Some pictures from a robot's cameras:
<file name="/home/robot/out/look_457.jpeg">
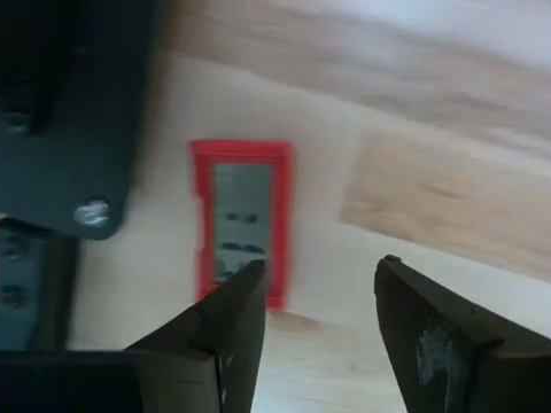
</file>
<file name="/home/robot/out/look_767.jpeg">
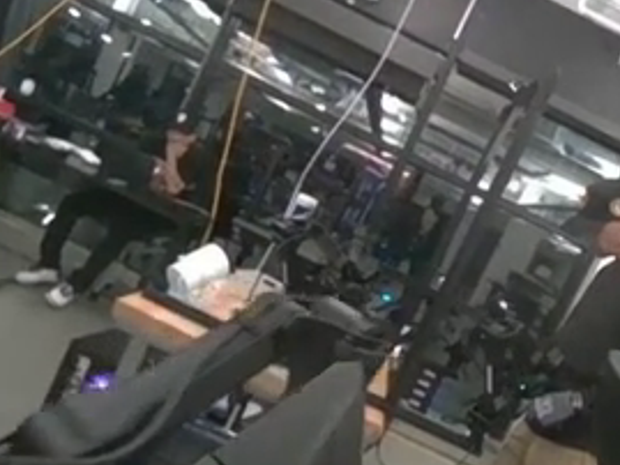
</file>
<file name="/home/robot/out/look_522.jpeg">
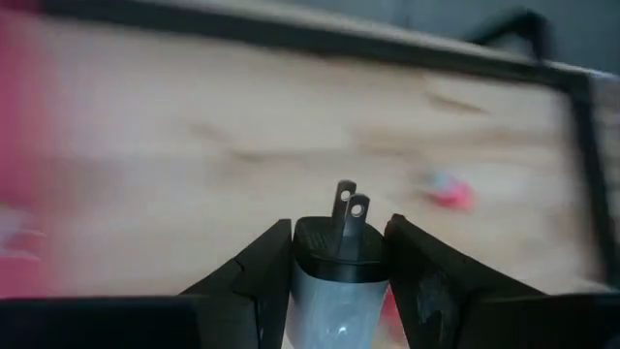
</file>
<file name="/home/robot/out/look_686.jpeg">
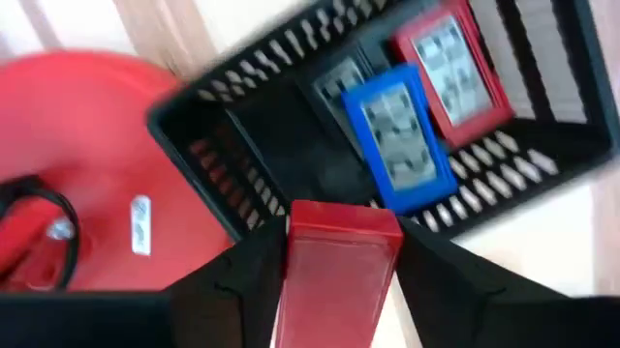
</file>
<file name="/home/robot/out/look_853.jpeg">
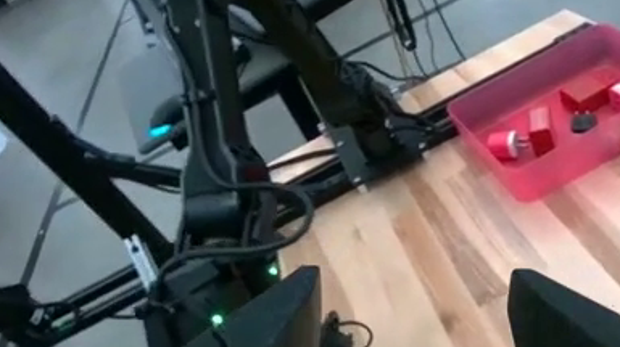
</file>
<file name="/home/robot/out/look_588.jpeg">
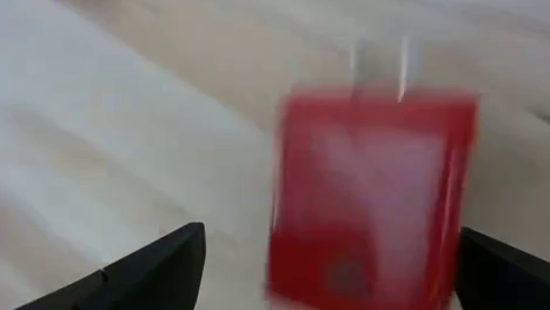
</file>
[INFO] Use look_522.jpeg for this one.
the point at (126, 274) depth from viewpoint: 0.21 m
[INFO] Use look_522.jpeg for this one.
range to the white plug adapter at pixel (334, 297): 0.09 m
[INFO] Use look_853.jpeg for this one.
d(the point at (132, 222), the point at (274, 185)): 0.37 m
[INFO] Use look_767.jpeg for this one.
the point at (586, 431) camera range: 2.00 m
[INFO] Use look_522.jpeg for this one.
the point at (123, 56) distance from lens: 0.23 m
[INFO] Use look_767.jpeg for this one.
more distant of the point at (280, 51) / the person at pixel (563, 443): the point at (280, 51)
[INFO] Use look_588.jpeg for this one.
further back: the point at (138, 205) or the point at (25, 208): the point at (25, 208)
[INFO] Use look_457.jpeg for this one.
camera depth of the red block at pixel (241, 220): 0.15 m
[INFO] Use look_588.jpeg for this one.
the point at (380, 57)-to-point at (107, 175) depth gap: 0.05 m
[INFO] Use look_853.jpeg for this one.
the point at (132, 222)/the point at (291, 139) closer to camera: the point at (132, 222)
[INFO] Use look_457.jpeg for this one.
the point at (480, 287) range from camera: 0.15 m
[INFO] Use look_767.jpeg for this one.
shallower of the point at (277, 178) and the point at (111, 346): the point at (111, 346)
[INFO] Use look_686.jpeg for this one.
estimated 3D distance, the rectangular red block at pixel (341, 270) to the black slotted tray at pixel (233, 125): 0.10 m
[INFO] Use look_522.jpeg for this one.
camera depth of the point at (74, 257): 0.20 m
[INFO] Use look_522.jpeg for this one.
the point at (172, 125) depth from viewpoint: 0.24 m
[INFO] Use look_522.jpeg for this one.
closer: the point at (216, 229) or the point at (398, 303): the point at (398, 303)
